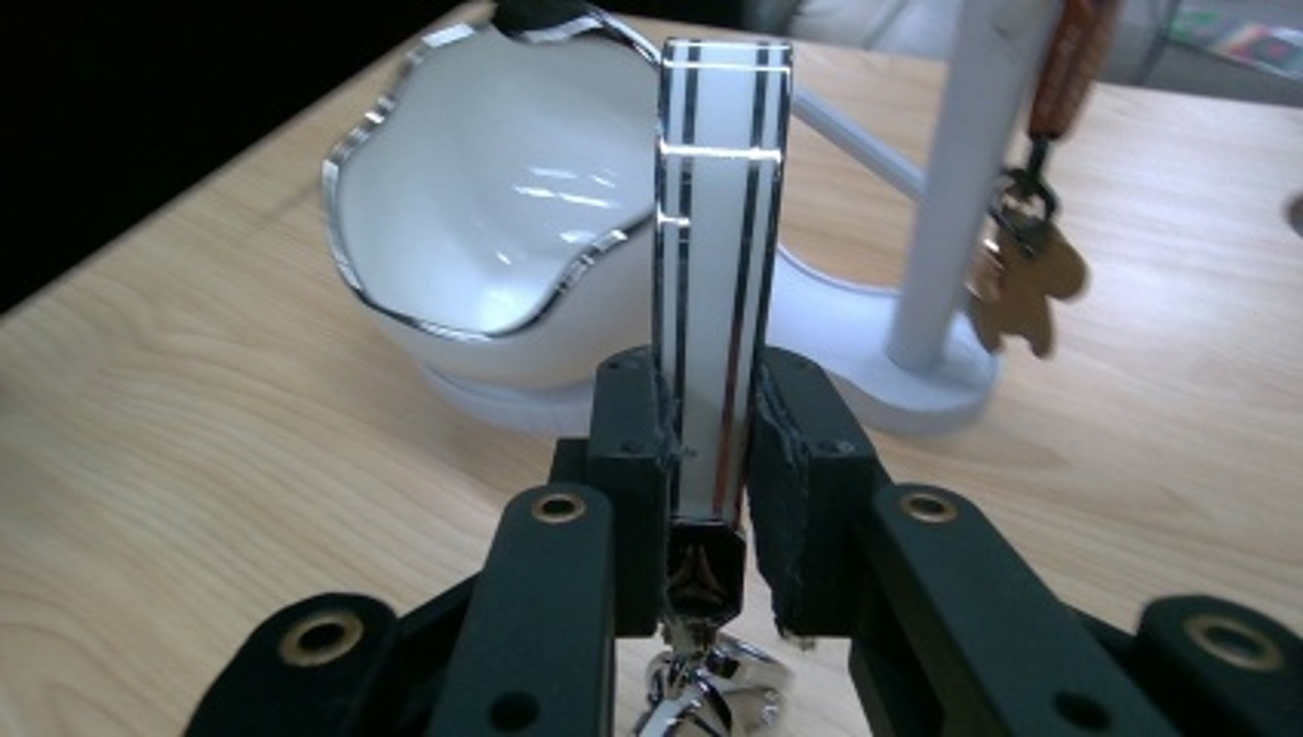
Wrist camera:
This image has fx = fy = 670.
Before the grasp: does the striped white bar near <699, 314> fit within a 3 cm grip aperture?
Yes.
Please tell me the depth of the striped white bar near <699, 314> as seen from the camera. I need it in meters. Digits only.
0.087
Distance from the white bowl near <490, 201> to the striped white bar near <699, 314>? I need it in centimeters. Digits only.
21.5
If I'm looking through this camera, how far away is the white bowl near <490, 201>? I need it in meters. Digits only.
0.279
